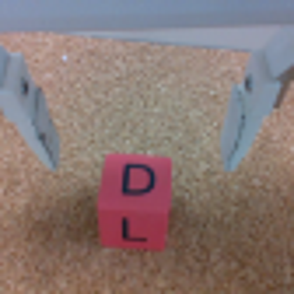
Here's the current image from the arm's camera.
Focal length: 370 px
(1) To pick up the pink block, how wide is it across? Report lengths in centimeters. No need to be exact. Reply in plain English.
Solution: Side to side, the width of the pink block is about 3 cm.
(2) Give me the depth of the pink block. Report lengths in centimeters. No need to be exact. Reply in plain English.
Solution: The picture puts the pink block at a depth of 17 cm.
